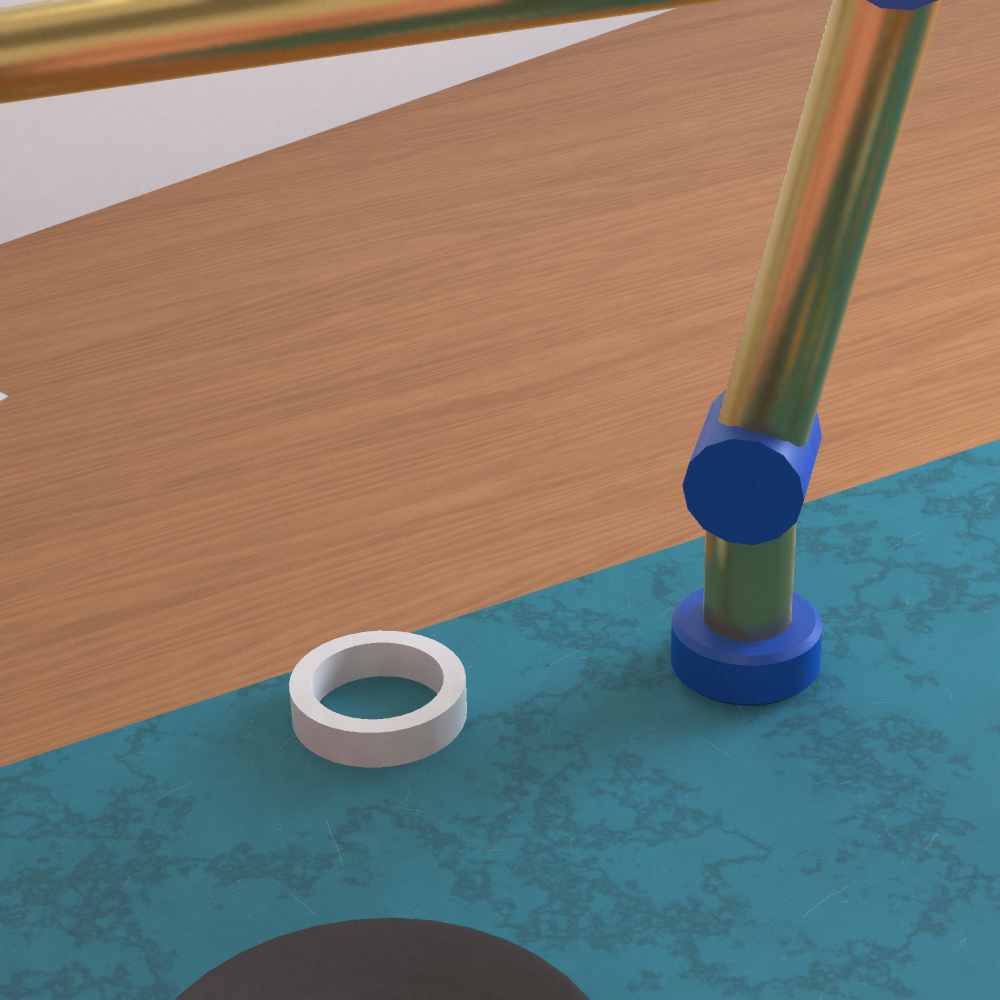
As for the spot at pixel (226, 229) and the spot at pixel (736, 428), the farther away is the spot at pixel (226, 229).
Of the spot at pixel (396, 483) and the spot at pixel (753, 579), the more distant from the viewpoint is the spot at pixel (396, 483).
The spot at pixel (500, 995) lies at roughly 1.06 metres from the camera.
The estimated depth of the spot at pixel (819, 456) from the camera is 2.76 metres.
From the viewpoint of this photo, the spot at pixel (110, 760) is 1.25 metres away.
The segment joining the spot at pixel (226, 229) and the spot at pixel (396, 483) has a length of 0.84 metres.
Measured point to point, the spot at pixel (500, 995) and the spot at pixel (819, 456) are 1.77 metres apart.
